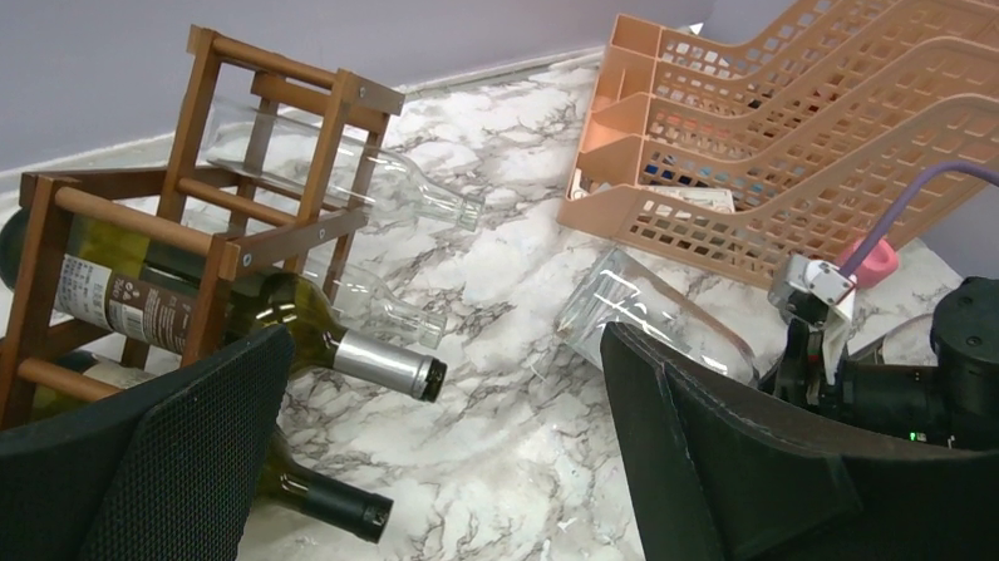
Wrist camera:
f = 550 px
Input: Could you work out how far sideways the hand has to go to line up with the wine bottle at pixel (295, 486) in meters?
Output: 0.108 m left.
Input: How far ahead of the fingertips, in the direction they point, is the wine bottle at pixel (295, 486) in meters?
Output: 0.037 m.
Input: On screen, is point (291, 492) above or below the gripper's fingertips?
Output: Below.
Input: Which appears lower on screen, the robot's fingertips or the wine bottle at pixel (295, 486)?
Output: The wine bottle at pixel (295, 486).
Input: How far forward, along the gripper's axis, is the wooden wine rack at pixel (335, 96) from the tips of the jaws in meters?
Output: 0.250 m.
